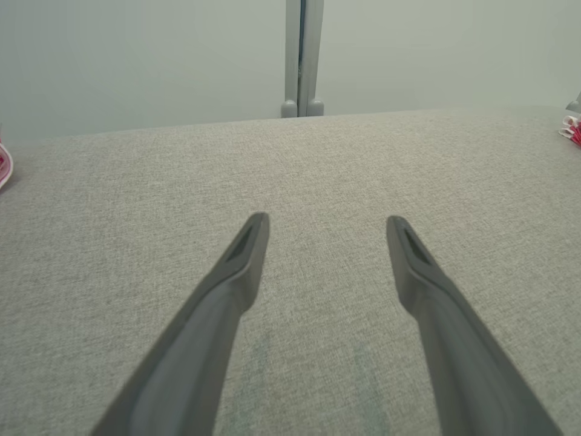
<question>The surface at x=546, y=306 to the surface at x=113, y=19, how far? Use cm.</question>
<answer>69.7 cm.</answer>
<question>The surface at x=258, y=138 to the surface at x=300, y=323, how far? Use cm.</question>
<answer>20.2 cm.</answer>
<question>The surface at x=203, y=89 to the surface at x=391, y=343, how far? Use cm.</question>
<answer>63.1 cm.</answer>
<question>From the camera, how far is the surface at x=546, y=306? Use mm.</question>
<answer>158 mm.</answer>
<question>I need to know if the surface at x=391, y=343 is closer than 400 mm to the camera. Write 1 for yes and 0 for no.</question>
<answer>1</answer>
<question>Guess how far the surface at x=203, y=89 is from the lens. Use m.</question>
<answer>0.626 m.</answer>
